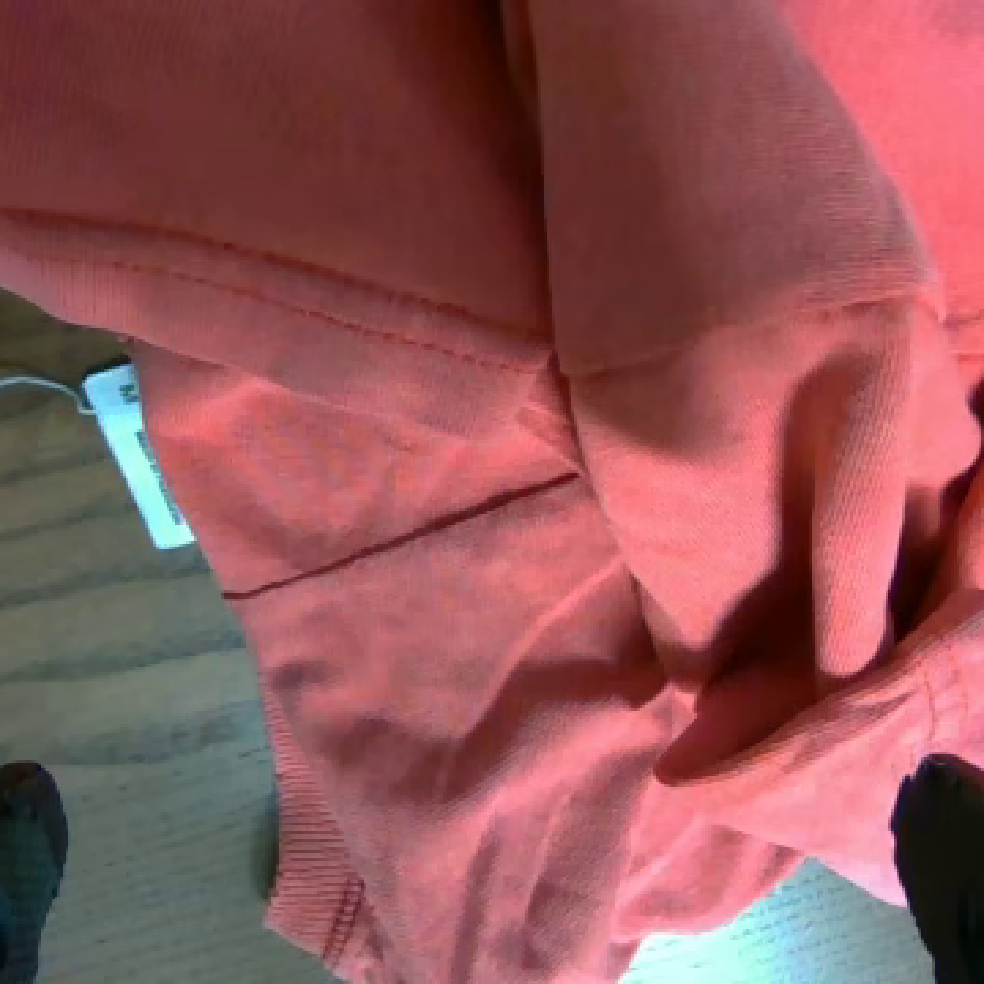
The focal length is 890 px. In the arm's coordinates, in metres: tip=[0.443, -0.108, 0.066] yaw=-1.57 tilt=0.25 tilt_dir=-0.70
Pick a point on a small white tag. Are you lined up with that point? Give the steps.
Small white tag: pixel (113, 397)
Spot straight below the gripper: (422, 606)
Offset right in the picture ≈ -0.050 m
Offset up in the picture ≈ 0.034 m
Picture right, in the arm's axes = (cos(yaw), sin(yaw)) = (cos(-1.57), sin(-1.57)) = (0.001, -1.000)
Picture up, in the arm's axes = (-sin(yaw), cos(yaw)) = (1.000, 0.001)
Move = offset right · picture right + offset up · picture up = -0.050 · (0.001, -1.000) + 0.034 · (1.000, 0.001) = (0.034, 0.050) m
Goal = tip + move = (0.443, -0.108) + (0.034, 0.050) = (0.477, -0.058) m
Distance to move = √(0.034² + 0.050²) = 0.060 m
Lined up (within 0.02 m)? 0.060 ≥ 0.02, so no
